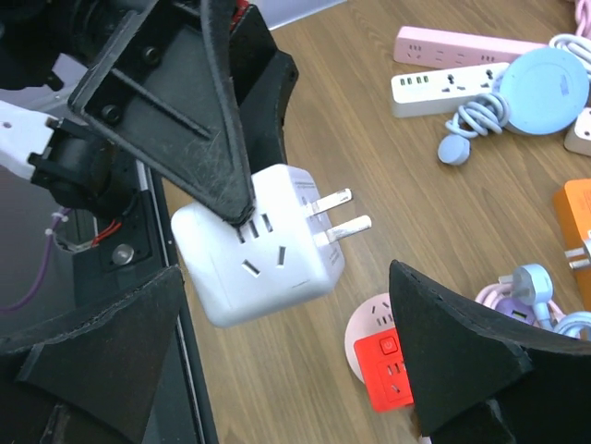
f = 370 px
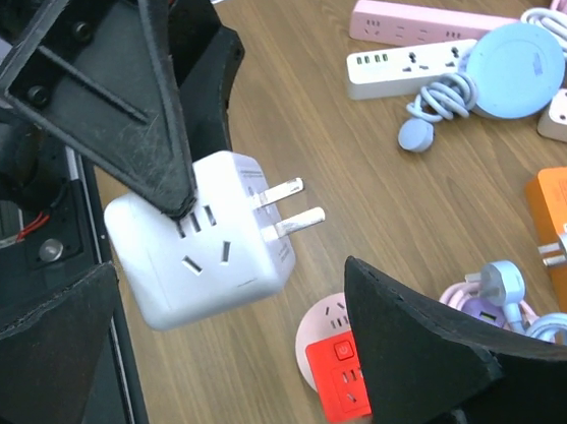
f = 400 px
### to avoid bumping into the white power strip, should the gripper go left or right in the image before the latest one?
Left

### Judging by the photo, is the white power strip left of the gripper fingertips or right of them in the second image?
Right

